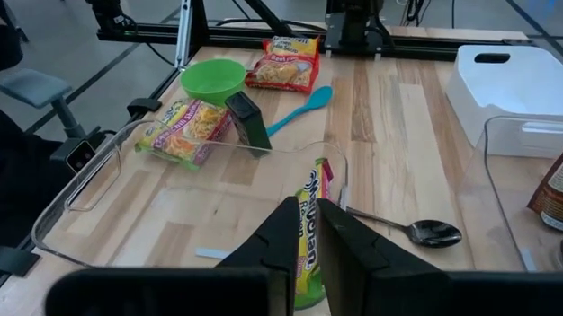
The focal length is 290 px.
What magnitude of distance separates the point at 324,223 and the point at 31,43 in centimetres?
393.9

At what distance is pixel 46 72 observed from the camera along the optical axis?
2.483 metres

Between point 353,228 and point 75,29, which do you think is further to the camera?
point 75,29

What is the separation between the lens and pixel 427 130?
1.563 ft

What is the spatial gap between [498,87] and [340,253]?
61.4cm

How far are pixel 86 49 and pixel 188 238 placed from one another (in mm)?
3205

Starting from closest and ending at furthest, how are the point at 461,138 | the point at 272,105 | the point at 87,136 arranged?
the point at 87,136 < the point at 461,138 < the point at 272,105

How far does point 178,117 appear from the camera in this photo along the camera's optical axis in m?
0.448

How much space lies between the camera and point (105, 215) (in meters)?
0.377

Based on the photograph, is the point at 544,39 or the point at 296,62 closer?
the point at 296,62

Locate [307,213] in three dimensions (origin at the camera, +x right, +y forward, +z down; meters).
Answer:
(0.023, 0.261, 0.049)

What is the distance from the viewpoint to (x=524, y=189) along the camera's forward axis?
0.388 meters

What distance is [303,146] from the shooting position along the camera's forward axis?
0.458m

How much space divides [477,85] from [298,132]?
34.7 cm

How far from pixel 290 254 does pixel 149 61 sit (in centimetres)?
292.3

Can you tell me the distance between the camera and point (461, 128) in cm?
47.7

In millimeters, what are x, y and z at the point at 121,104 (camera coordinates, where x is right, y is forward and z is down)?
(-1166, 2122, -390)

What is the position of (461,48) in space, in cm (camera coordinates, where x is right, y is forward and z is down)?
(30.9, 50.1, -18.7)

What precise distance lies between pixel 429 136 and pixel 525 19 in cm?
369.2

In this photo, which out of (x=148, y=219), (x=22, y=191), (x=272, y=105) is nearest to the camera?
(x=148, y=219)

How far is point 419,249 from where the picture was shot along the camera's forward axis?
0.334 metres

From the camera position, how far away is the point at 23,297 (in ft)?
1.001
